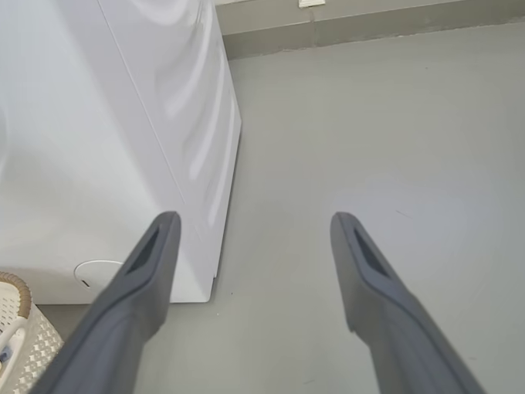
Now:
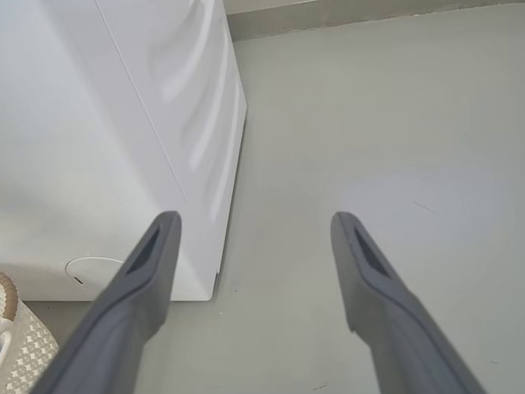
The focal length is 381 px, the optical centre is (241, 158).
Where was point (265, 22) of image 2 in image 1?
[259, 42]
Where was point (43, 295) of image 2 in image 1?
[53, 298]
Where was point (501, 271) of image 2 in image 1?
[475, 272]
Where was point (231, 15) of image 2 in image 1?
[226, 36]
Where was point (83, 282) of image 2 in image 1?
[90, 285]
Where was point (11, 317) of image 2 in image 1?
[26, 315]
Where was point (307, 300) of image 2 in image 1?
[298, 301]
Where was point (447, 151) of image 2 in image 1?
[428, 163]
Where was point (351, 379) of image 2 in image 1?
[338, 372]
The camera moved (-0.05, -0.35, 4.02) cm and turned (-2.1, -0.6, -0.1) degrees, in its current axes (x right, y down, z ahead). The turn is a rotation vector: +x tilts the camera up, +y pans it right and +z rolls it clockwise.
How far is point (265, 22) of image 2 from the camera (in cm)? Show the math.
Match in image 1: (259, 42)
Lens distortion: small
With the camera's turn undone = (259, 42) rotated by (2.1, 0.6, 0.1) degrees = (263, 27)
Shift in y = 27 - 22 = 5 px, too small to triangulate
Depth ~ 90.9 cm
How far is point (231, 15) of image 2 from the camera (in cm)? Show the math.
Match in image 1: (226, 36)
Lens distortion: small
With the camera's turn undone = (226, 36) rotated by (2.1, 0.6, 0.1) degrees = (230, 20)
Shift in y = 20 - 15 = 5 px, too small to triangulate
Depth ~ 90.8 cm
